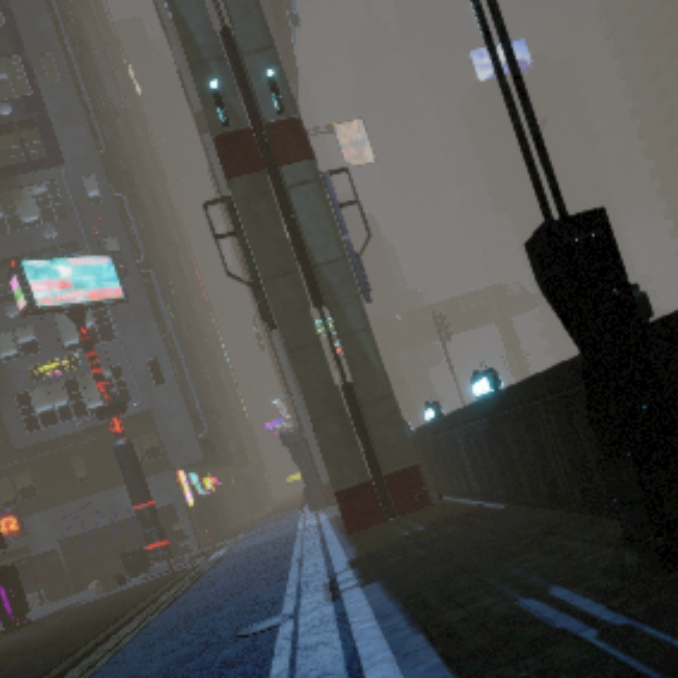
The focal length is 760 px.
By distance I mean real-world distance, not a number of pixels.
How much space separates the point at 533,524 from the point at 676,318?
4962 millimetres

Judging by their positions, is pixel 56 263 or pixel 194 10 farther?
pixel 56 263

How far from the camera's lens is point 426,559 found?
10.6 metres

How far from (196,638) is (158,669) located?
1.38 metres

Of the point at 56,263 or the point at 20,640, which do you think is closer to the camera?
the point at 20,640

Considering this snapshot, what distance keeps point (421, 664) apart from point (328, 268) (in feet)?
47.3

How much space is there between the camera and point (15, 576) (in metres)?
26.3

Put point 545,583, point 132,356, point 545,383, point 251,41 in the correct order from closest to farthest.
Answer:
1. point 545,583
2. point 545,383
3. point 251,41
4. point 132,356

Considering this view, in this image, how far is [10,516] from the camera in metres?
36.8

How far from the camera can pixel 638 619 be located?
4.76 metres

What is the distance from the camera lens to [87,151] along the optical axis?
40.1m

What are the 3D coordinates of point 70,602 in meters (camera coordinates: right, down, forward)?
(-9.83, 10.16, 30.16)

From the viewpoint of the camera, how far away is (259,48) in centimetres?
2038

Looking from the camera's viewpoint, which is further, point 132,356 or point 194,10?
point 132,356

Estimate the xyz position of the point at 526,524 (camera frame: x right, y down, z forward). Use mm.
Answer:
(2724, 2697, 10503)

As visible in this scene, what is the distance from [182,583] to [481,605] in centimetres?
1617

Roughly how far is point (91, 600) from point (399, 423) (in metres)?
14.5

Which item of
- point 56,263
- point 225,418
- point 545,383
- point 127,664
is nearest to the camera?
point 545,383

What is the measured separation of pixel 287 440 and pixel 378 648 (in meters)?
30.2

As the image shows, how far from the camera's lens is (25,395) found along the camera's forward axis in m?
38.1

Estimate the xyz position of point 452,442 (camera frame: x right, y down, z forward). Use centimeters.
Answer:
(257, 236, 1659)

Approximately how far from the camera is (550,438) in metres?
9.89

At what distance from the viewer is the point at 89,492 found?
132 feet
